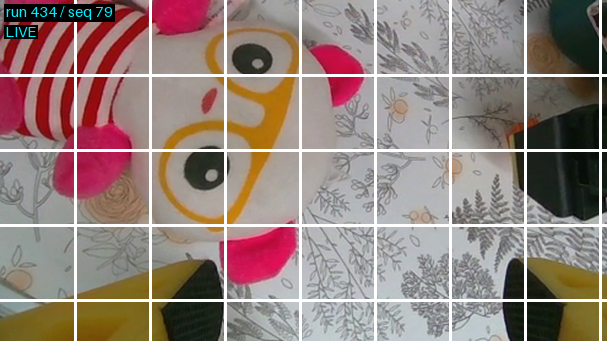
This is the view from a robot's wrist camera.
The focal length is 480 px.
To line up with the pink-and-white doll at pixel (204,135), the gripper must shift left.
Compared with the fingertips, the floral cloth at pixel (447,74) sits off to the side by three inches right.
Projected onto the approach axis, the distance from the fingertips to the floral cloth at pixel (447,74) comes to eleven inches.
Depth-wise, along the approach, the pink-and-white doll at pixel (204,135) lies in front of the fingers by five inches.
